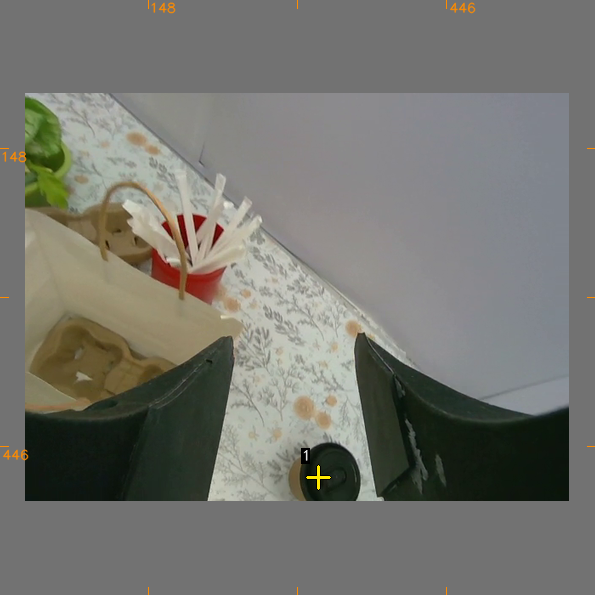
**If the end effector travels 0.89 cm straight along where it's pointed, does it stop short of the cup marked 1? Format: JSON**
{"estimate": true}

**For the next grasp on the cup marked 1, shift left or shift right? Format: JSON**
{"estimate": "right"}

